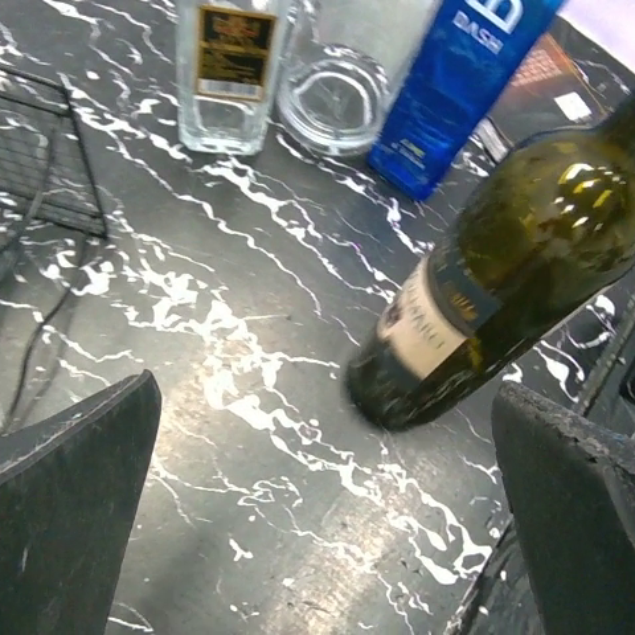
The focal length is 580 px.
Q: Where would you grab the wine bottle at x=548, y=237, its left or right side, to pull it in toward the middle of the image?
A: Left.
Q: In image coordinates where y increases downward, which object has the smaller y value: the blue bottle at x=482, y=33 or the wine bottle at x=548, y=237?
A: The blue bottle.
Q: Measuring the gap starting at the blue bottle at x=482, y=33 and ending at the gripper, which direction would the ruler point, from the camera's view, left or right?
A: Left.
